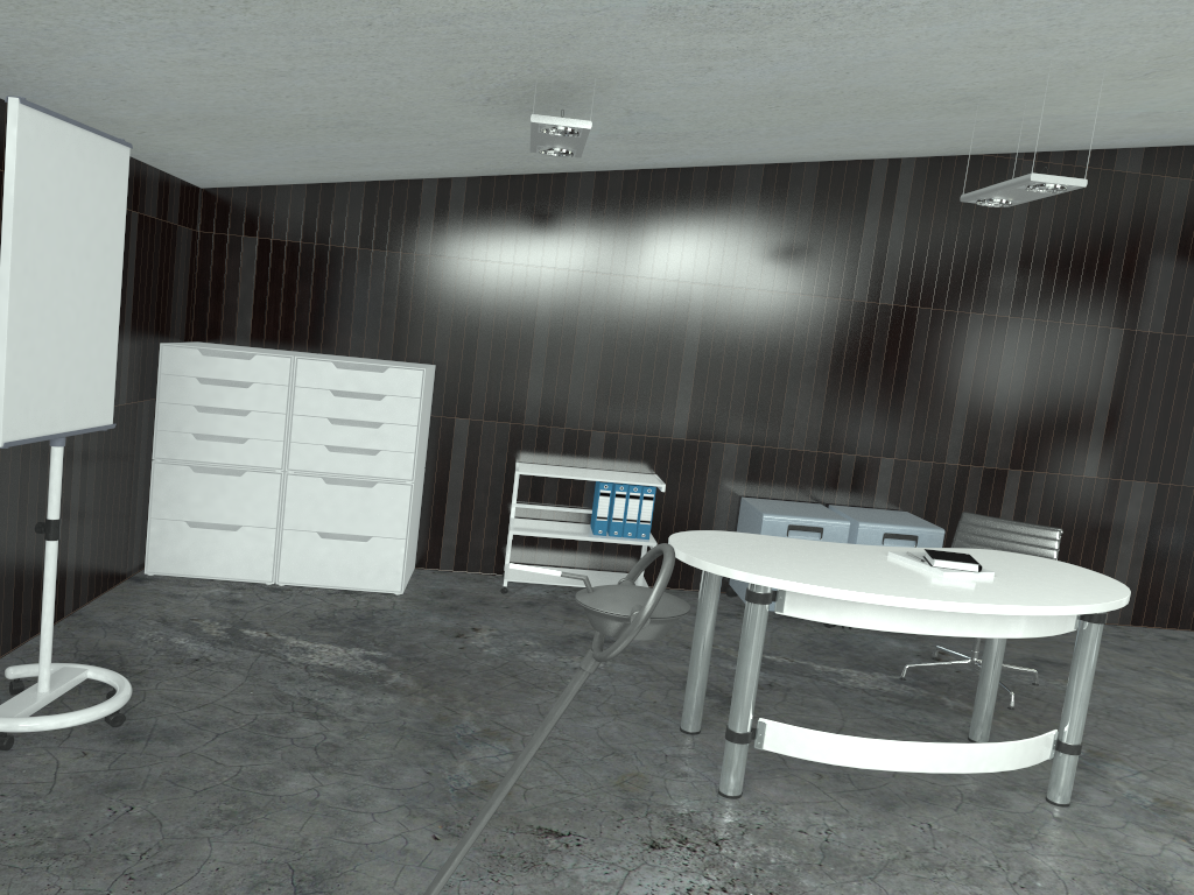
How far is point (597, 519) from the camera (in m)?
5.66
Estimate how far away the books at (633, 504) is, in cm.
570.8
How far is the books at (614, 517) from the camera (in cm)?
570.2
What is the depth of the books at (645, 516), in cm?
571.5
